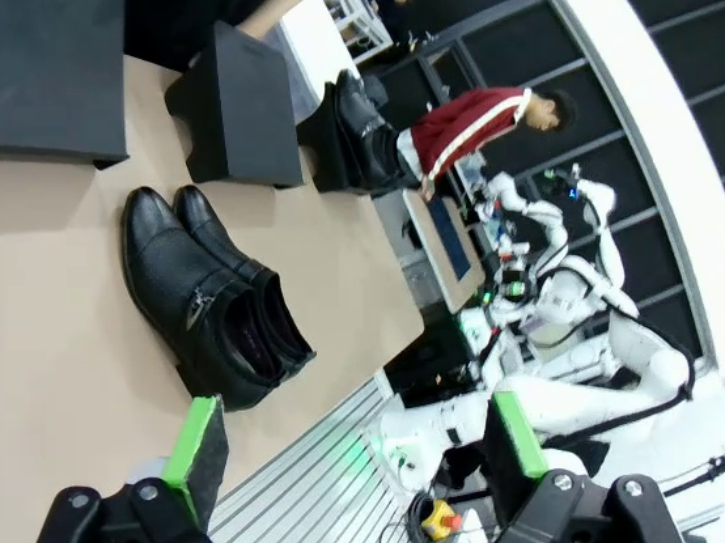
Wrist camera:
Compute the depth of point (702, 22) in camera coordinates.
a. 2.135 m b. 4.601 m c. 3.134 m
c. 3.134 m
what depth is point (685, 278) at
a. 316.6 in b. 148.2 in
b. 148.2 in
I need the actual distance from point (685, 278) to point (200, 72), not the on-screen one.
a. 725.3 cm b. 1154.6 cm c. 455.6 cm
c. 455.6 cm
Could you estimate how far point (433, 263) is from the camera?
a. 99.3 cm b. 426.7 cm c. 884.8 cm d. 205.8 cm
d. 205.8 cm
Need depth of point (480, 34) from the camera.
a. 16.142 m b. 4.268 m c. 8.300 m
b. 4.268 m
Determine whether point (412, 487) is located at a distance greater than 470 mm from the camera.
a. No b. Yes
b. Yes
